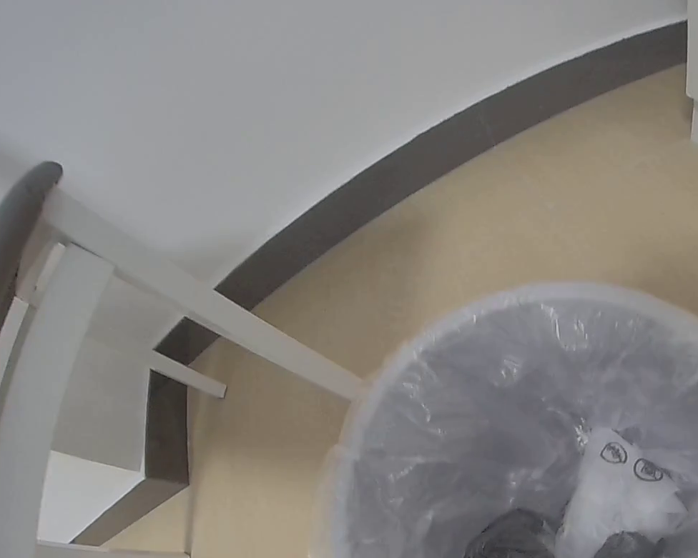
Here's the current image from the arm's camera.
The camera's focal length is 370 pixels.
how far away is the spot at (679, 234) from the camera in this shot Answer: 35.6 cm
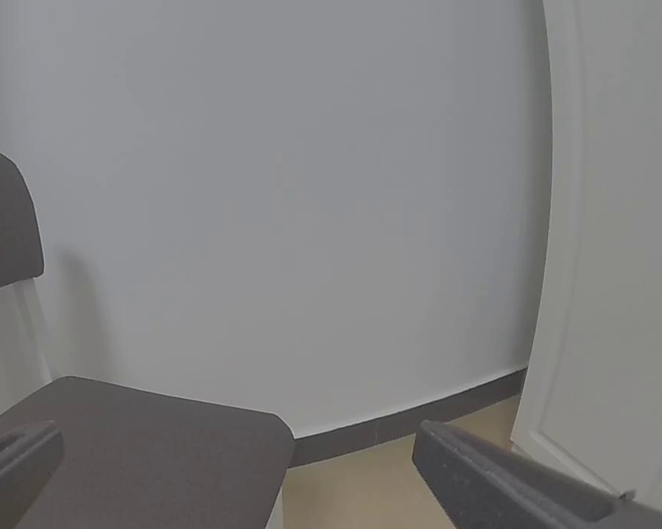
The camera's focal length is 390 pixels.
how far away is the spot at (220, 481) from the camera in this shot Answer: 34.0 cm
